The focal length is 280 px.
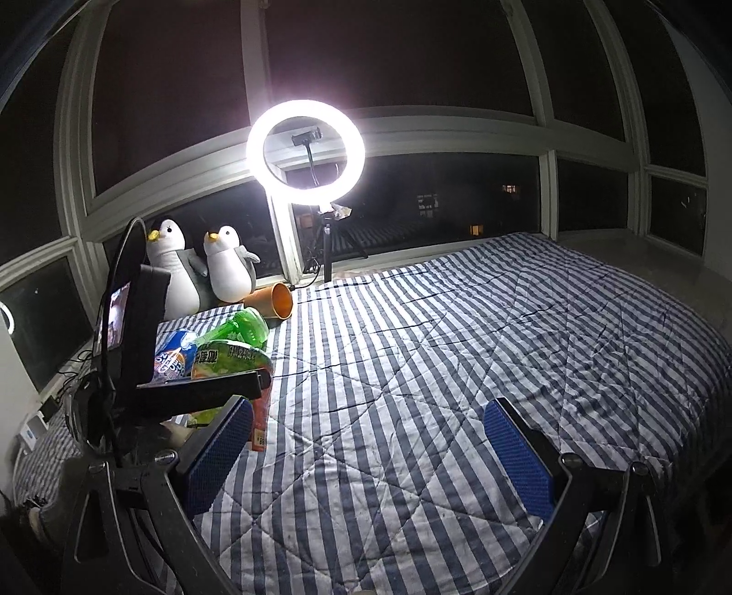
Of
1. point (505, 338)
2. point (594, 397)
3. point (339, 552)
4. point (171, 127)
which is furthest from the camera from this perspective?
point (171, 127)

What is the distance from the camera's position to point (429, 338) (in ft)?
1.37

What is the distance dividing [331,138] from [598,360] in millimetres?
706

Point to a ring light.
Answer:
(306, 153)

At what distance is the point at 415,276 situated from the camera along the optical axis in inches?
25.38

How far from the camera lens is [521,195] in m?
0.82

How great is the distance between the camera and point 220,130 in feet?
1.87

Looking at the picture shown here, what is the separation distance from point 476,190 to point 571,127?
527mm

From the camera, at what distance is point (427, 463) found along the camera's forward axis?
23.4cm

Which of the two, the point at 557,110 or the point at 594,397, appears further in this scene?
the point at 557,110

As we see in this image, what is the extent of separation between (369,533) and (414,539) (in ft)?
0.12

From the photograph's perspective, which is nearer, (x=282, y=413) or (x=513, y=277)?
(x=282, y=413)

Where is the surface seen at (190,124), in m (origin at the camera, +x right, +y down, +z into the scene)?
(-0.500, -0.545, 0.538)

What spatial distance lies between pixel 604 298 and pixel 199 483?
59.0cm

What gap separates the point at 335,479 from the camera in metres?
0.23

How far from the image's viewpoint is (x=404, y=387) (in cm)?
33.3

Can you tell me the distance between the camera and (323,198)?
0.62 meters

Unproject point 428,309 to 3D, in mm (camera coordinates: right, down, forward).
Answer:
(110, -14, 500)
